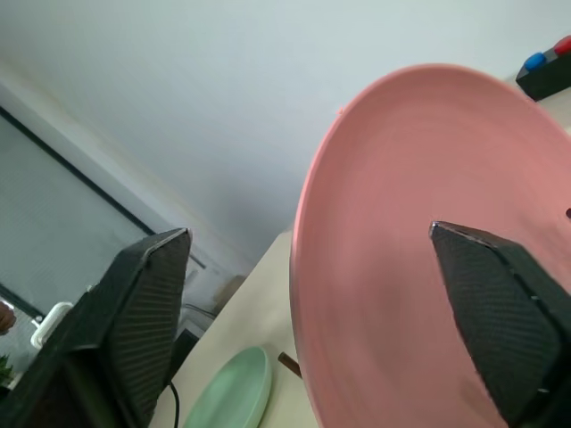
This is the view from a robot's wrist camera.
Depth-wise, of pixel column 545, row 58 and pixel column 334, row 128, the nearer is pixel column 334, row 128.
Pixel column 486, row 347 lies at roughly 8cm from the camera.
The distance of pixel column 548, row 132 from pixel column 334, row 128 is about 13cm.
